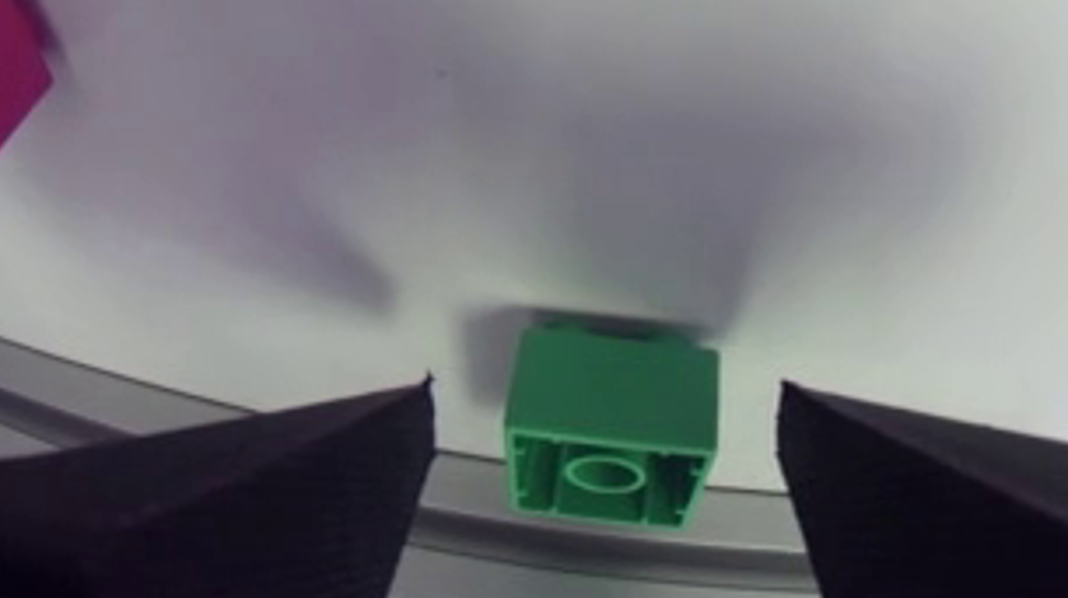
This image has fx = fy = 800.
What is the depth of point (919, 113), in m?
0.096
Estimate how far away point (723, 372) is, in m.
0.138
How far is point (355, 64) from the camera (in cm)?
9.8
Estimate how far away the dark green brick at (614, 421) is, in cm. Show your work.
Physical size ≈ 3.3 cm
Opposite edges: (501, 408), (717, 434)
Size in the image = √((717 - 501)² + (434 - 408)²) = 218 px
Distance = focal length · physical size / size in the image = 800 · 3.3 / 218 = 12.1 cm
